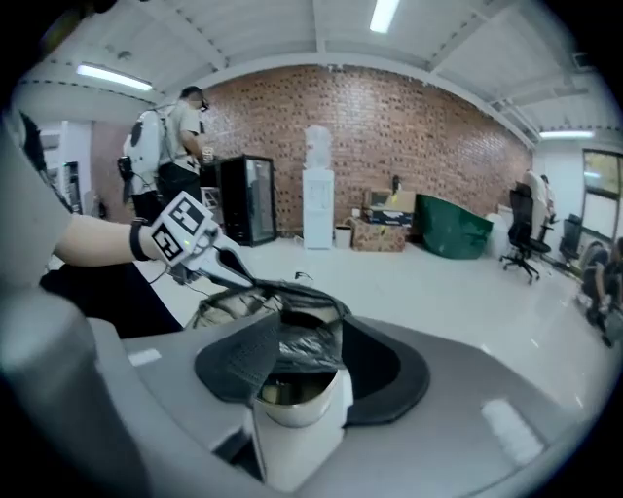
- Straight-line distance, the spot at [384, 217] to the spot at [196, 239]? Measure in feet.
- 5.5ft
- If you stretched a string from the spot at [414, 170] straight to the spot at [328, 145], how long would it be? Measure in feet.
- 4.2ft
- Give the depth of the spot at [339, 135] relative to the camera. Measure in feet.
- 5.3ft
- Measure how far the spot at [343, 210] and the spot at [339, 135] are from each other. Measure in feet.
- 3.2ft
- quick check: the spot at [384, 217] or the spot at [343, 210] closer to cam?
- the spot at [384, 217]
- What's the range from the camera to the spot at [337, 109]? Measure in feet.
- 4.9ft
